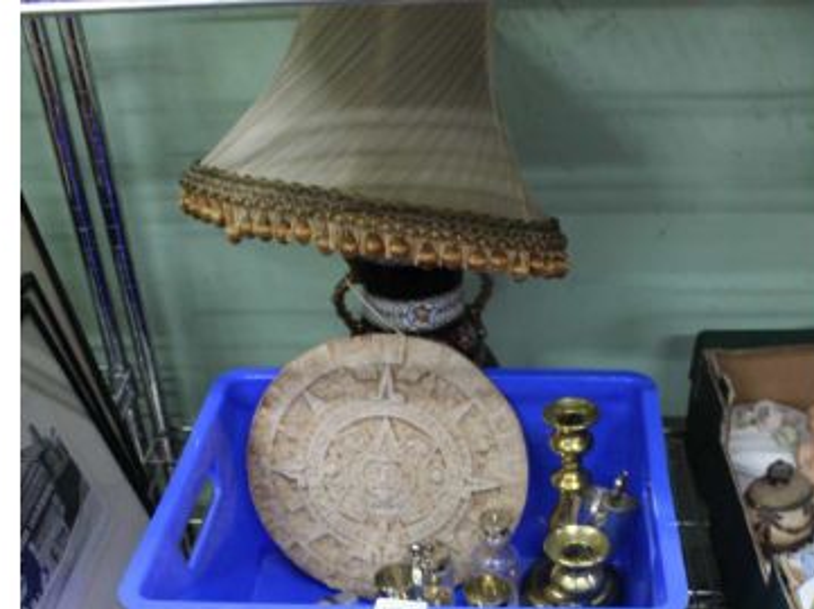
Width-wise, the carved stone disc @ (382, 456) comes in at 0.23 metres.
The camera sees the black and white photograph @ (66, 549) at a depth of 1.25 metres.
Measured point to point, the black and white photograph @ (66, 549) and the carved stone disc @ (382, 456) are 0.28 metres apart.
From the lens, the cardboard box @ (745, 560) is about 1.19 metres away.
